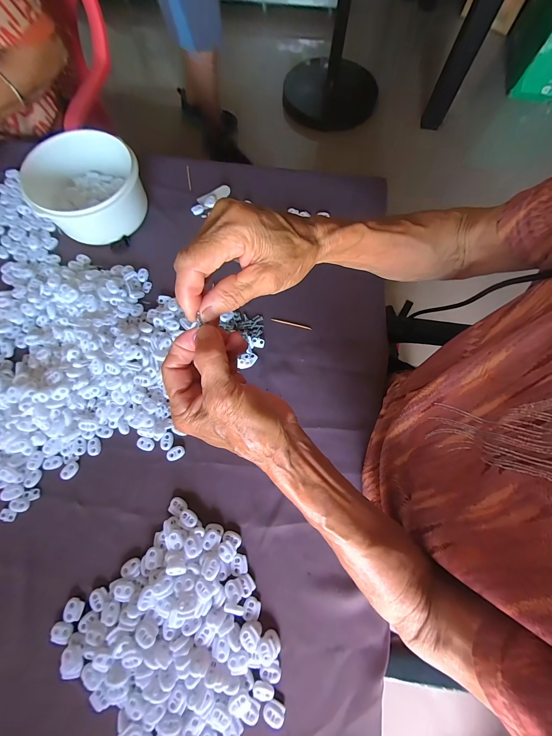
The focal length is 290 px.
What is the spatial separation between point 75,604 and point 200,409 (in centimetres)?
31.6

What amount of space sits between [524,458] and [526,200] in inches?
7.92

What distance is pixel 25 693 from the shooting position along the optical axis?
0.290m

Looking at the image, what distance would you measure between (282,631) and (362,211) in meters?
0.606

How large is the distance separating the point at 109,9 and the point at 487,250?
2182mm

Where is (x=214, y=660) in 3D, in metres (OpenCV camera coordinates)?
(-0.065, 0.308, 0.303)

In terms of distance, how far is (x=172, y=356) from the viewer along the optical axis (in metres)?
0.205

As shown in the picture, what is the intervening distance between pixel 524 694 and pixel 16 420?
0.503 m

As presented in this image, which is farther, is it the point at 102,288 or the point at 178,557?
the point at 102,288

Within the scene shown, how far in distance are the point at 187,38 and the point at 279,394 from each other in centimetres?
111.1

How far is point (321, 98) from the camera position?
1210 mm

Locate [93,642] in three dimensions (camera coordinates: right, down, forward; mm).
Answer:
(-192, 290, 304)

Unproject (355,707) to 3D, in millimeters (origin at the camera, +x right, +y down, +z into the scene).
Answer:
(82, 351, 297)

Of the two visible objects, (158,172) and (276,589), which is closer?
(276,589)

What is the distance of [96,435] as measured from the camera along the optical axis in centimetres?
37.5

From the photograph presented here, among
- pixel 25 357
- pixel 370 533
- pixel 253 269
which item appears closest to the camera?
pixel 253 269

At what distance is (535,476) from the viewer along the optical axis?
0.584 feet

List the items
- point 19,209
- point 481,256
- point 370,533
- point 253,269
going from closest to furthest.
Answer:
point 253,269 → point 370,533 → point 481,256 → point 19,209

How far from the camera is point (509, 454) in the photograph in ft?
0.661

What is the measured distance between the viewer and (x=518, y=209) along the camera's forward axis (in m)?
0.236

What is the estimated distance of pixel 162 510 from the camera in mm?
353

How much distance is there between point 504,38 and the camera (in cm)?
129.3

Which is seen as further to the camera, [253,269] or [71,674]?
[71,674]
